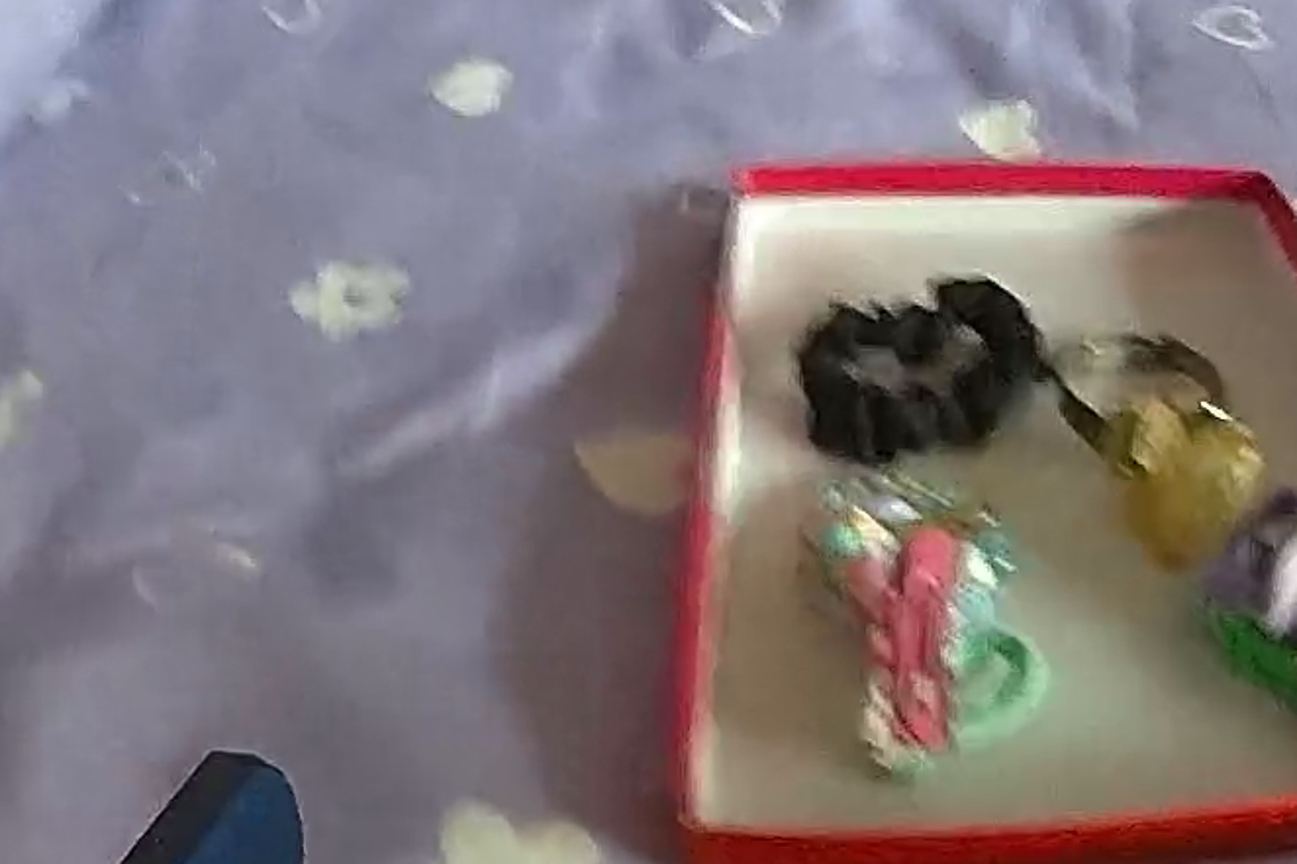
Q1. Can you tell how far the black scrunchie is from the camera (cm)?
A1. 38.1 cm

Q2. What's the real length of the black scrunchie, longest dimension (cm)?
A2. 7.9 cm

